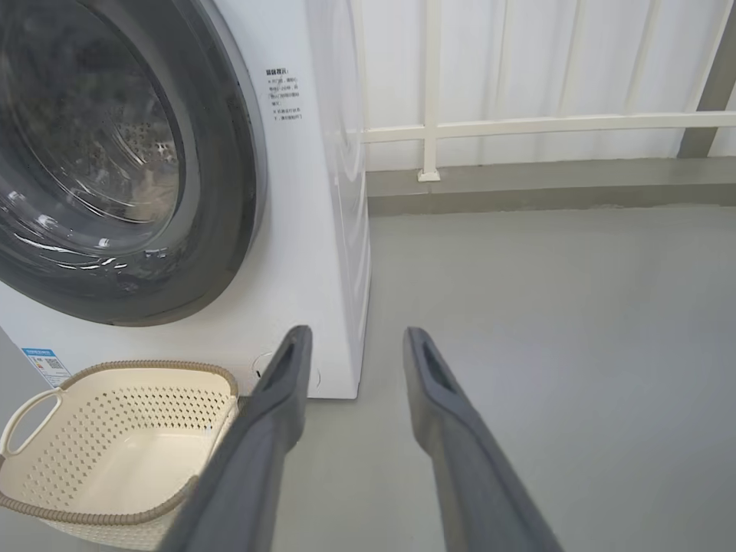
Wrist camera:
Input: Out of the white railing located at [583, 123] and the point at [1, 462], which is closer in?
Output: The point at [1, 462]
Input: Distance from camera: which is greater, the point at [638, 344] or the point at [551, 297]?
Output: The point at [551, 297]
